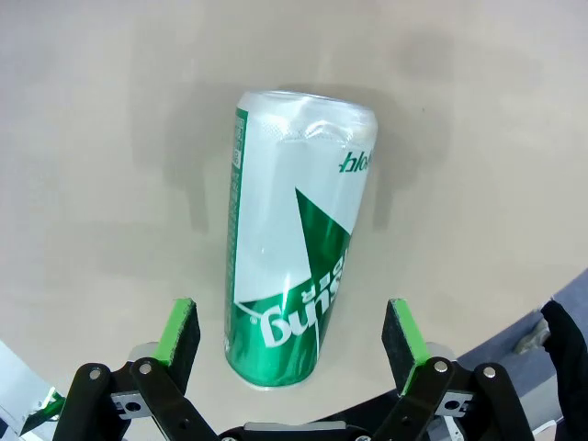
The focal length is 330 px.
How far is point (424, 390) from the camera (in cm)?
8.0
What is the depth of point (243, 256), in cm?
12.6
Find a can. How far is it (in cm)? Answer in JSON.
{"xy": [303, 149], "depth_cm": 10.4}
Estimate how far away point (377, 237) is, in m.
0.176
